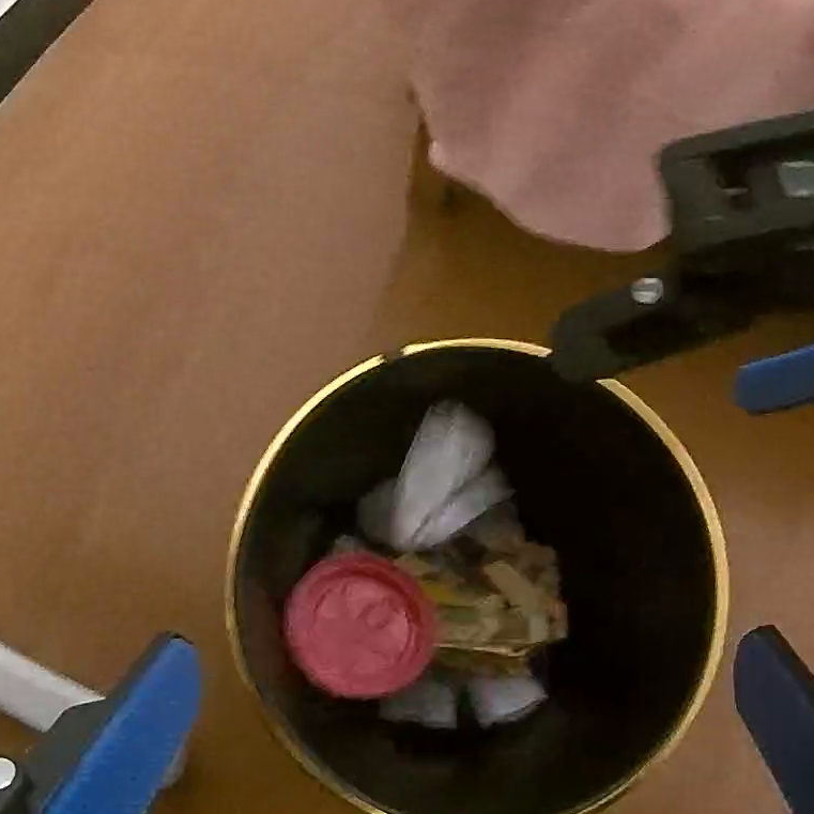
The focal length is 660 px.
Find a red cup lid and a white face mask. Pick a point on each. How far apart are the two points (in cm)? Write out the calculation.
Red cup lid: pixel (361, 626), depth ≈ 34.9 cm
White face mask: pixel (442, 466), depth ≈ 39.1 cm
Offset across the image ≈ 9.7 cm
Depth offset = 39.1 - 34.9 = 4.2 cm
Straight-line distance = sqrt(offset across the image^2 + depth offset^2) = sqrt(9.7^2 + 4.2^2) = 10.6 cm
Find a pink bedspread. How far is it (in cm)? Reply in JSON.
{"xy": [618, 24], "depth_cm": 27.9}
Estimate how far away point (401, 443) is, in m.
0.414
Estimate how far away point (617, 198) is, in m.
0.377
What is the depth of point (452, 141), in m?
0.414
